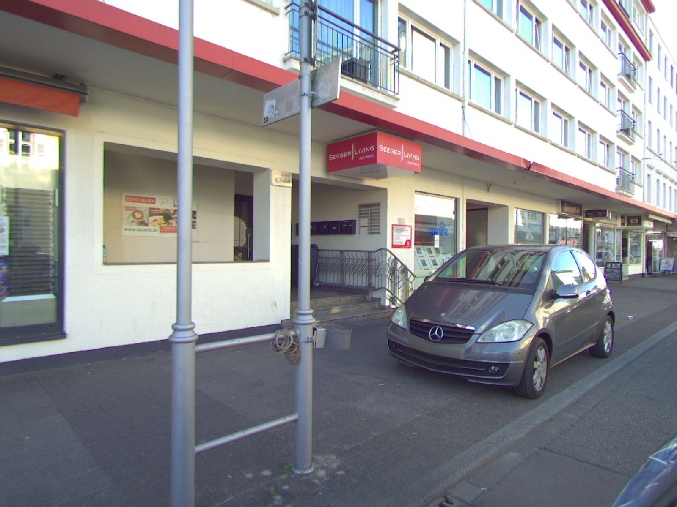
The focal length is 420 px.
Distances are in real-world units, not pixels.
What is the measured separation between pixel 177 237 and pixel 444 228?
6418mm

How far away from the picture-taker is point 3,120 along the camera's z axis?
4.52m

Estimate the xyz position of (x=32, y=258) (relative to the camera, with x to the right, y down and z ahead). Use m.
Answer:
(-3.60, 0.06, 4.82)

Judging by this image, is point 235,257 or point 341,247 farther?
point 341,247

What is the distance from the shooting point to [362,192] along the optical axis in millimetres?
9565

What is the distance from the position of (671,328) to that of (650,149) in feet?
76.7

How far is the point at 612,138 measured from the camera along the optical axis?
2119 cm

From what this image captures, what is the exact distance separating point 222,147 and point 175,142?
2.41 ft

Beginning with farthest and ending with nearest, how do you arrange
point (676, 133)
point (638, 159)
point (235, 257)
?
point (676, 133) → point (638, 159) → point (235, 257)

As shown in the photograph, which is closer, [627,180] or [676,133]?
[627,180]

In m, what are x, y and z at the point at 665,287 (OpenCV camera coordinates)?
(13.27, 1.33, 17.51)

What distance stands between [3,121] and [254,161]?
321 cm

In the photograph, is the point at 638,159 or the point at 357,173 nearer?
the point at 357,173

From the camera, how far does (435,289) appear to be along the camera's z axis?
519 centimetres

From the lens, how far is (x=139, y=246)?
7.40m

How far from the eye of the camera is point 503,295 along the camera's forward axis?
15.2 feet

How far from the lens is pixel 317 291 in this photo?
935cm

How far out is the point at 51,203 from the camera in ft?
16.3

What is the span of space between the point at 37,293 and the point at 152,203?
3044 millimetres

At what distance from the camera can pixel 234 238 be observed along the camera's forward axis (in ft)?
28.9

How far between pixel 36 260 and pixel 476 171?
9.56 m

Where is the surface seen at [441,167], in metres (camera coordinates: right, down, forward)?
(2.48, -2.02, 10.25)

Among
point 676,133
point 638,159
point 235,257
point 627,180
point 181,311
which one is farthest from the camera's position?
point 676,133
